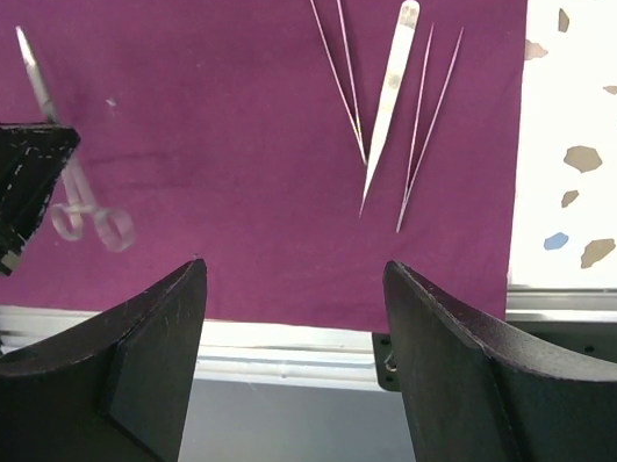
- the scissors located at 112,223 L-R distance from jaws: left 152 mm
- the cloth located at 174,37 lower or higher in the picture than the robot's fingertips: higher
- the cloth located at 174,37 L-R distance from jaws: left 77 mm
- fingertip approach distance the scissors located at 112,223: 151 mm
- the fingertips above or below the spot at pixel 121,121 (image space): below
